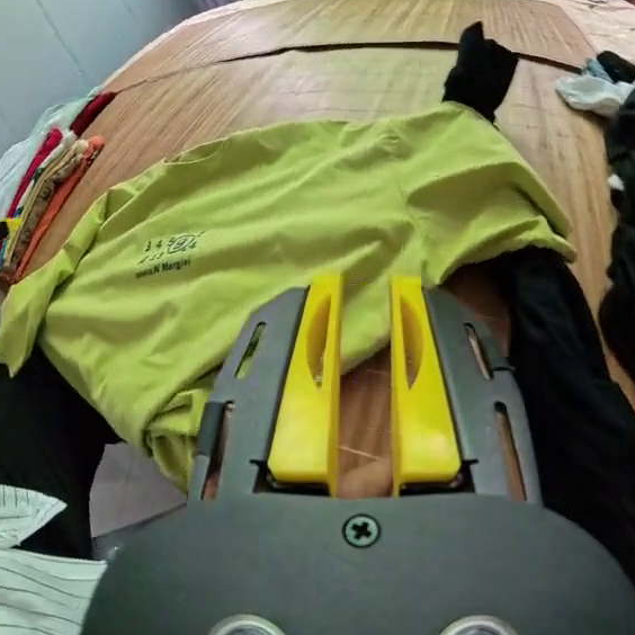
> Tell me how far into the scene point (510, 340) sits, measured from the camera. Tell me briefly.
Point (510, 340) has a depth from the camera of 22.9 cm.
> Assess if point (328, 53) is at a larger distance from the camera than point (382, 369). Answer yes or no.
yes
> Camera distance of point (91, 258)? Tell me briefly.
The camera sees point (91, 258) at a depth of 42.4 cm.
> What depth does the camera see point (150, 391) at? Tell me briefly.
Measured from the camera, point (150, 391) is 29.8 cm away.
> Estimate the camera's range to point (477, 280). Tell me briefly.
Seen from the camera, point (477, 280) lies at a depth of 26.1 cm.
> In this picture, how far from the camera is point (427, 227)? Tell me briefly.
From where the picture was taken, point (427, 227) is about 26.5 cm away.
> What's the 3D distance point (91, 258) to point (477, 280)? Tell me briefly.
As the crow flies, point (91, 258) to point (477, 280) is 53.1 cm.
